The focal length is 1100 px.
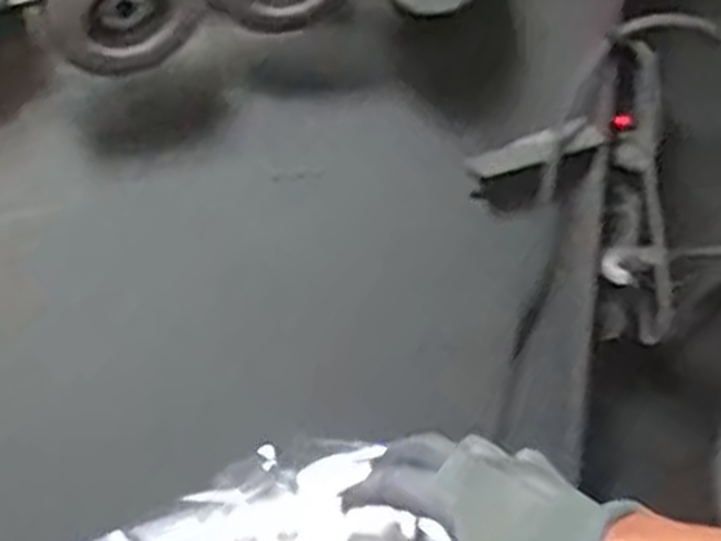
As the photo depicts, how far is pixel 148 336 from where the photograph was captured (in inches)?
34.56

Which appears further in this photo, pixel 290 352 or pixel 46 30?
pixel 290 352

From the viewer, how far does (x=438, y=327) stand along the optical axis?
932 millimetres

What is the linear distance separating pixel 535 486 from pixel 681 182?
576 millimetres

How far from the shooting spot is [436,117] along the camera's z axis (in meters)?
0.827

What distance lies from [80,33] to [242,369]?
359mm

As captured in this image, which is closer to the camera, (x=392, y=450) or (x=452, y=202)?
(x=392, y=450)

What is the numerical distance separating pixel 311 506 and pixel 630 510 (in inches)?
10.16

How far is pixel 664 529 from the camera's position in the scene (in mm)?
506

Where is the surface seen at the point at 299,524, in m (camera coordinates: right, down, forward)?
(-0.040, 0.169, 0.726)

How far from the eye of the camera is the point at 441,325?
932 mm

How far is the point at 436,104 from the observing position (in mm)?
822

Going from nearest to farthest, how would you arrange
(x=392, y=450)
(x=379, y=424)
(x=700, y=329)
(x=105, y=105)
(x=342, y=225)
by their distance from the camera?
(x=392, y=450)
(x=105, y=105)
(x=342, y=225)
(x=379, y=424)
(x=700, y=329)

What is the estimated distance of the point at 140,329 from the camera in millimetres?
874

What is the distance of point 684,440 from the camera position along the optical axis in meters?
1.208

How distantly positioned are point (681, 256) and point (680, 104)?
0.502 feet

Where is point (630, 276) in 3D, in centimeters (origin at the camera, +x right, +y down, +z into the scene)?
(22.9, 0.5, 94.0)

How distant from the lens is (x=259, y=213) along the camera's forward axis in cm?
84.8

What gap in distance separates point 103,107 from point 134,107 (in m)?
0.023

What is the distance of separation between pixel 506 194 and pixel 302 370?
8.82 inches

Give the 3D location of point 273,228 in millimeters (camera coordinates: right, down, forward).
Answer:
(-68, -32, 860)

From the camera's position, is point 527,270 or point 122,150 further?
point 527,270

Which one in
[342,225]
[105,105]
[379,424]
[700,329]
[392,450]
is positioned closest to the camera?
[392,450]
